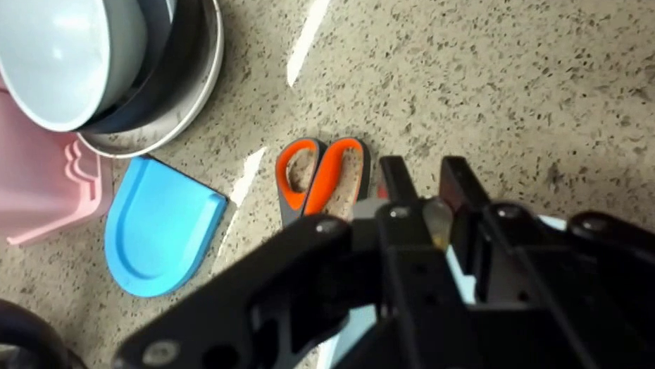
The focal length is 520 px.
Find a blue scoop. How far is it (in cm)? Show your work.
Location: (166, 211)
Endpoints: (129, 293), (182, 174)
Size in pixels = sqrt((182 - 129)^2 + (293 - 174)^2) = 130 px
True size ≈ 10.2 cm
Depth = focal length * true size / size in pixels = 520 * 10.2 / 130 = 40.8 cm
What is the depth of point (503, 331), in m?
0.090
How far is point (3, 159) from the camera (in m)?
0.408
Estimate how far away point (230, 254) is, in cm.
39.4
